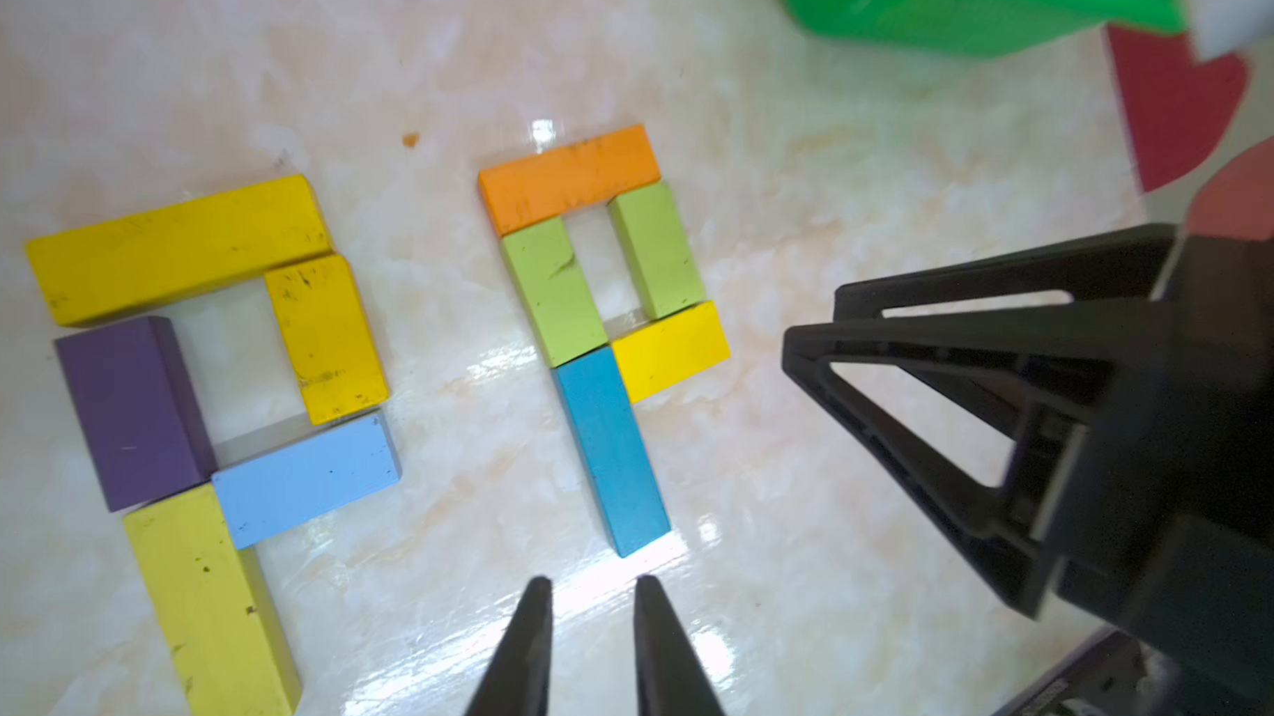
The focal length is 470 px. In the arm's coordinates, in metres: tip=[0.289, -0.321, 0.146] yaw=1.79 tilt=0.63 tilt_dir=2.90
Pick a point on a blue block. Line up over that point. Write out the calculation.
Blue block: at (588, 380)
Spot straight below the gripper: (513, 474)
Error right in the image ~ 0.033 m
Error up in the image ~ 0.041 m
Image right, in the arm's axes = (cos(yaw), sin(yaw)) = (cos(1.79), sin(1.79)) = (-0.217, 0.976)
Image up, in the arm's axes = (-sin(yaw), cos(yaw)) = (-0.976, -0.217)
Move = error right * image right + error up * image up = 0.033 * (-0.217, 0.976) + 0.041 * (-0.976, -0.217) = (-0.047, 0.023) m
Target = tip + move = (0.289, -0.321) + (-0.047, 0.023) = (0.242, -0.298) m
Length of the move = sqrt((-0.047)**2 + 0.023**2) = 0.052 m
Lined up before the move (within 0.02 m)? 0.052 >= 0.02, so no
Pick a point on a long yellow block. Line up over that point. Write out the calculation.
Long yellow block: at (314, 293)
Spot straight below the gripper: (513, 474)
Error right in the image ~ -0.081 m
Error up in the image ~ 0.074 m
Image right, in the arm's axes = (cos(yaw), sin(yaw)) = (cos(1.79), sin(1.79)) = (-0.217, 0.976)
Image up, in the arm's axes = (-sin(yaw), cos(yaw)) = (-0.976, -0.217)
Move = error right * image right + error up * image up = -0.081 * (-0.217, 0.976) + 0.074 * (-0.976, -0.217) = (-0.055, -0.095) m
Target = tip + move = (0.289, -0.321) + (-0.055, -0.095) = (0.234, -0.416) m
Length of the move = sqrt((-0.055)**2 + (-0.095)**2) = 0.110 m
Lined up before the move (within 0.02 m)? 0.110 >= 0.02, so no
